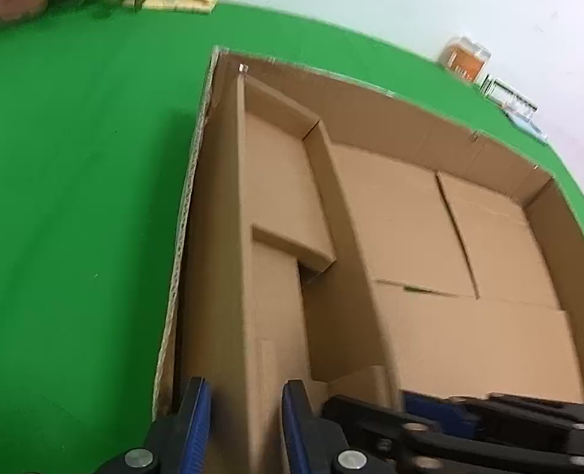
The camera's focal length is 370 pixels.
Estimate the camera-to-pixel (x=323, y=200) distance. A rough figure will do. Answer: Roughly 225 millimeters
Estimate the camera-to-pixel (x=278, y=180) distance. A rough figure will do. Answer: Roughly 214 millimeters
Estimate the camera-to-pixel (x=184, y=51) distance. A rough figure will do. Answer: Roughly 463 millimeters
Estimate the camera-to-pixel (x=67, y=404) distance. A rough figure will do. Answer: Roughly 162 millimeters
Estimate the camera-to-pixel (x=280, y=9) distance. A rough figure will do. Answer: Roughly 730 millimeters
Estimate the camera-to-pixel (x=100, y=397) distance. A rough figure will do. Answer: Roughly 172 millimeters
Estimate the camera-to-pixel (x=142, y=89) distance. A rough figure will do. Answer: Roughly 375 millimeters
